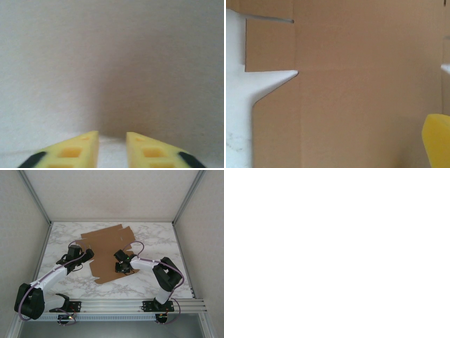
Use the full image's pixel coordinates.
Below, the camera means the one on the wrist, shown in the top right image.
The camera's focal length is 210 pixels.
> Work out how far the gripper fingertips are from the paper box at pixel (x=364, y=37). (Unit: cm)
about 17.7 cm
